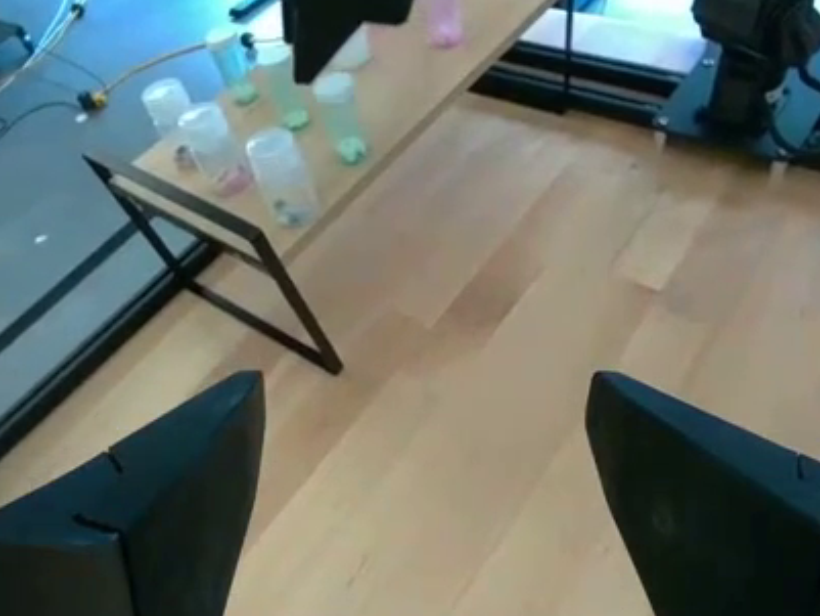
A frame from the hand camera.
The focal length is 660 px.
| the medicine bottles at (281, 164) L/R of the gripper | left |
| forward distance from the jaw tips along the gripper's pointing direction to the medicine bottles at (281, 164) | 329mm |
